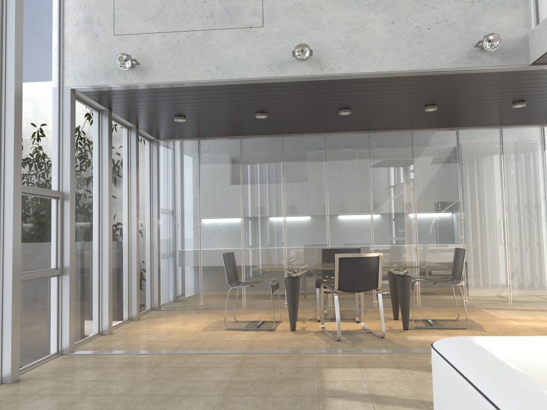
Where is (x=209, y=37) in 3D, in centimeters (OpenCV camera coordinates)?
(-64, -169, 477)

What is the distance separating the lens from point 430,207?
721 cm

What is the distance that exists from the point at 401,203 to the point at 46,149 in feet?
16.3

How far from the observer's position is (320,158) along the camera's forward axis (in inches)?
291

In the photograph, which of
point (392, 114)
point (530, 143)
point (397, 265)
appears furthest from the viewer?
point (530, 143)

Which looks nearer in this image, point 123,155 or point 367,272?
point 367,272

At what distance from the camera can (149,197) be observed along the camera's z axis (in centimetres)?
748

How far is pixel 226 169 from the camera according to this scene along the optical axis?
295 inches

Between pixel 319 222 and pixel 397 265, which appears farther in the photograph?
pixel 319 222

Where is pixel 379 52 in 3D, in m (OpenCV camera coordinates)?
(1.03, -1.49, 4.62)

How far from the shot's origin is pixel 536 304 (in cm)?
699

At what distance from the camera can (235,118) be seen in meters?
6.29

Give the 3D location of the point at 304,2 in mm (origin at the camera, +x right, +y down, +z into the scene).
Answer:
(306, -2013, 4716)

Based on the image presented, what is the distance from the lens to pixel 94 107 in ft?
18.3

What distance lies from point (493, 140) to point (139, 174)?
17.6ft

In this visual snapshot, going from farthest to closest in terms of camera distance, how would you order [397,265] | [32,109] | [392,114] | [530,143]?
[530,143] → [392,114] → [397,265] → [32,109]

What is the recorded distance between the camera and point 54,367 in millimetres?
4245

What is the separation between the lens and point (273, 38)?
186 inches

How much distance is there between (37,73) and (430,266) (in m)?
4.56

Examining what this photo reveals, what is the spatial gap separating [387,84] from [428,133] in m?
2.58

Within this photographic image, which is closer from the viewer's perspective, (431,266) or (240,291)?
(431,266)

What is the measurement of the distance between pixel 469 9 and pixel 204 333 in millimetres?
4443

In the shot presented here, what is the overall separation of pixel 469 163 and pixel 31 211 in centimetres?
595
